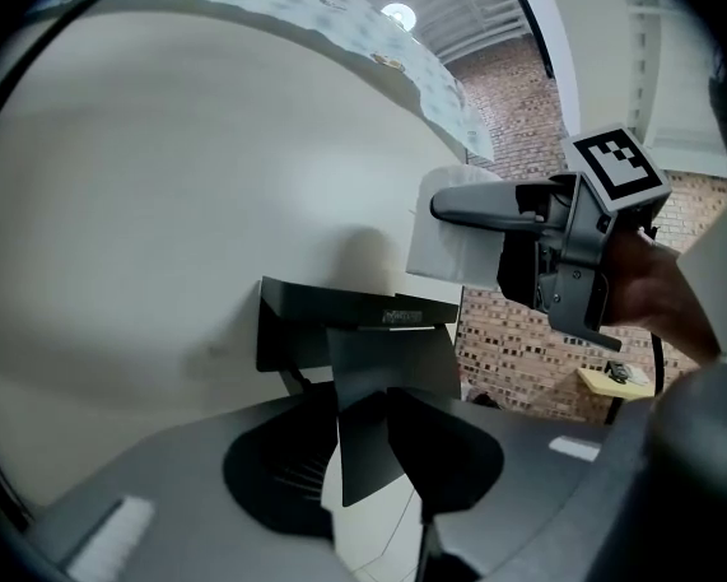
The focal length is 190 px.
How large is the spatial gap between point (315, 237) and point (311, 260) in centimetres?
2.6

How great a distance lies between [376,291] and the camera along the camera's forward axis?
263 millimetres

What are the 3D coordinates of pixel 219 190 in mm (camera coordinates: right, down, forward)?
(-134, -95, 143)

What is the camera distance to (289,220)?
0.614 feet

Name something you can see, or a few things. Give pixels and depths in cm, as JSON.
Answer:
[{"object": "roll", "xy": [447, 236], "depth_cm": 15.0}]

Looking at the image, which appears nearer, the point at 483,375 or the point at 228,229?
the point at 228,229

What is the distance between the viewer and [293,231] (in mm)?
190

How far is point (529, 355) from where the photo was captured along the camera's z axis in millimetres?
1324

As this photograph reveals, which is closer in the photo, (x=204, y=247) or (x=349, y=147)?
(x=204, y=247)

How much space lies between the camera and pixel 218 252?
150 millimetres

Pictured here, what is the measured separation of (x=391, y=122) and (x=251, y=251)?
0.306m

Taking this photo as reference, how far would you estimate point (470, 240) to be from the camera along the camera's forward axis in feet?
0.476

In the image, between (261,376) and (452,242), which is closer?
(452,242)

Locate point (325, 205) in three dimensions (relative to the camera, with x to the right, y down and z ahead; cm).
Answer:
(-4.4, -9.9, 21.0)

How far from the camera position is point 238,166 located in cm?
15.0

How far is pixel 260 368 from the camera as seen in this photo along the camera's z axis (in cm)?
18.0

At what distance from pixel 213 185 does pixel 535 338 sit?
2.078m
